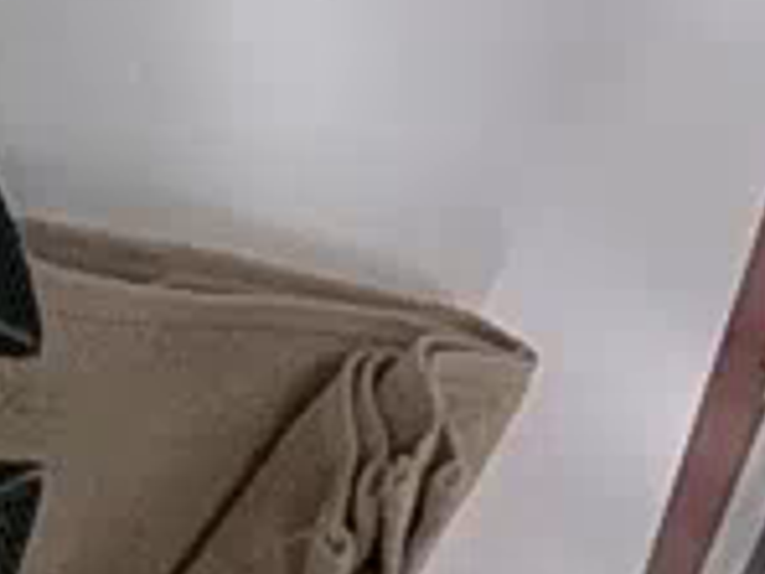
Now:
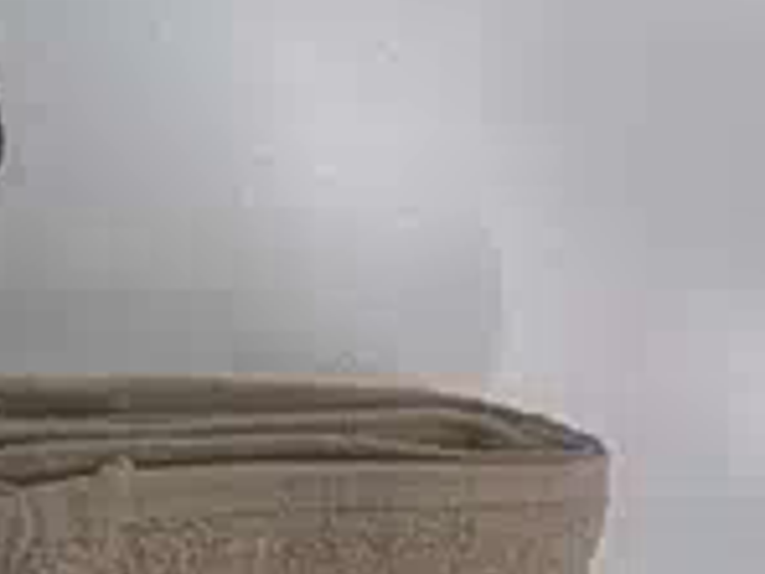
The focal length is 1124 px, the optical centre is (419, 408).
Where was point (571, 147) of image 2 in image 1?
[542, 193]
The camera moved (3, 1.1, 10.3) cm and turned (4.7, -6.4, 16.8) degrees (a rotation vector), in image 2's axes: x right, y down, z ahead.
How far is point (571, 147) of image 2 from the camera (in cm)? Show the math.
In image 1: (542, 193)
Lens distortion: small
Without the rotation = (542, 193) rotated by (-4.7, 6.4, -16.8) degrees = (612, 239)
Parallax in y = 239 − 147 = 92 px
Pixels from centre = 239 − 408 = -169 px
Depth = (focal length × move down − pixels from centre × move ahead) ÷ parallax = (1124 × 1.1 − (-169) × 10.3) ÷ 92 = (1236.4 − (-1740.7)) ÷ 92 = 2977.1 ÷ 92 = 32.4 cm
